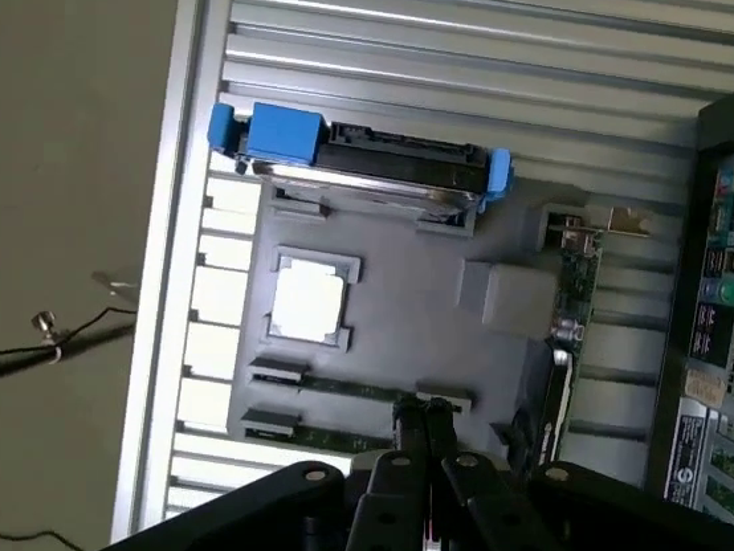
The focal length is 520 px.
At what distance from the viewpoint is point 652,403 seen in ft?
1.157

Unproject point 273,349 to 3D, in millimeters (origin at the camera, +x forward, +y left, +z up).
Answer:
(351, 62, -49)

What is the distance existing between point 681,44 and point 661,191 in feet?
0.326

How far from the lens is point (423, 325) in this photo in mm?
345

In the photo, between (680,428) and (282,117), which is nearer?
(282,117)

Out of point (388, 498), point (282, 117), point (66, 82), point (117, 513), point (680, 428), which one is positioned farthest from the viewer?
point (66, 82)

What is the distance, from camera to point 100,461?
1.258 m

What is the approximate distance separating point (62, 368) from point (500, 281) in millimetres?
1325

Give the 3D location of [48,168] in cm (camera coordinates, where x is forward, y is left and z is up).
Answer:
(123.8, 75.0, 25.1)

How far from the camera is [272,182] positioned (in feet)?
0.763

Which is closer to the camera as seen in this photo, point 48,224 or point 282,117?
point 282,117

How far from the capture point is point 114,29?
1.217 m

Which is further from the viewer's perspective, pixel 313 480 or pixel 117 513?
pixel 117 513

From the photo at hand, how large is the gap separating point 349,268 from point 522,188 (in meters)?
0.125

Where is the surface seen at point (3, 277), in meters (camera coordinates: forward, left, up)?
(1.255, 0.866, -0.005)

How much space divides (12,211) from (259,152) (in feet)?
4.351

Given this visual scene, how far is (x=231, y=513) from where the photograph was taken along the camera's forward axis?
0.290 ft

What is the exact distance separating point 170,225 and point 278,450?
0.174m

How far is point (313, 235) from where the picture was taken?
1.136ft

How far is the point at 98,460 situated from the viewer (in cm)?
125.8

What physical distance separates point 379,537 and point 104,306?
1.314 metres

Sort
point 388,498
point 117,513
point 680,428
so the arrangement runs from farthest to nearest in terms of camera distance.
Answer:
point 117,513
point 680,428
point 388,498

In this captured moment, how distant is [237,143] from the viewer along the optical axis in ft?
0.664
